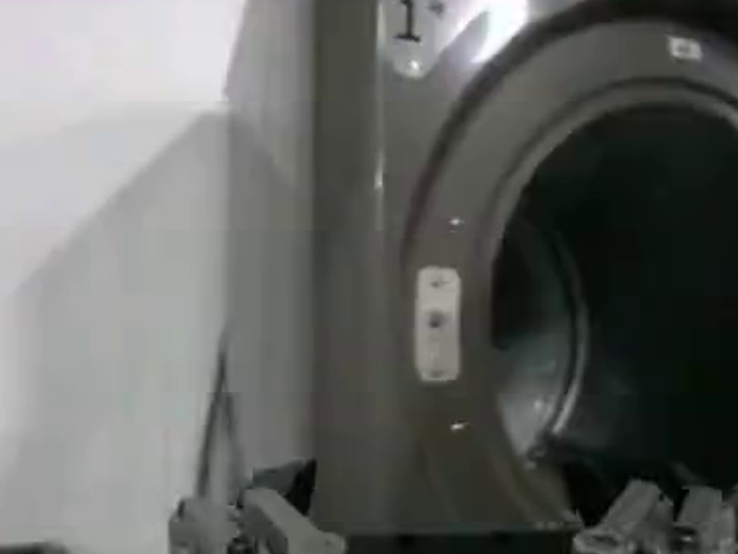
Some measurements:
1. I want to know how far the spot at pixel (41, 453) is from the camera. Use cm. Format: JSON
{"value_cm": 110.1}
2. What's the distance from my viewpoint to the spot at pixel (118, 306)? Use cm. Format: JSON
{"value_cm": 115.3}
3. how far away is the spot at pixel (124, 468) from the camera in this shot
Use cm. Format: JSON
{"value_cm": 113.0}
